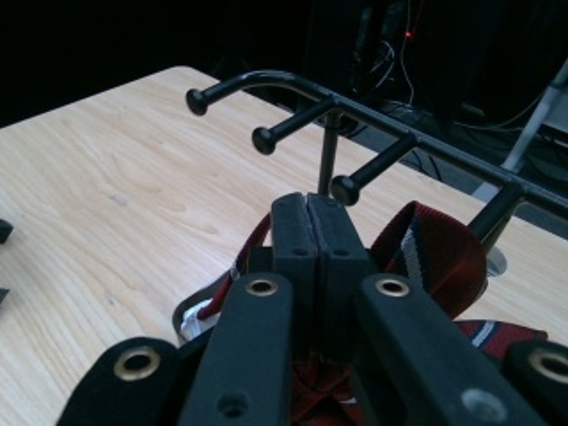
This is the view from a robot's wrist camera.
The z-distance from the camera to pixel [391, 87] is 183.3 cm.
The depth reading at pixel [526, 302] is 34.0 cm.
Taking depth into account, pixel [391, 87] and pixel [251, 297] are 193.3 cm apart.
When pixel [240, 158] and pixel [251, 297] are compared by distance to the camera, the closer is pixel [251, 297].
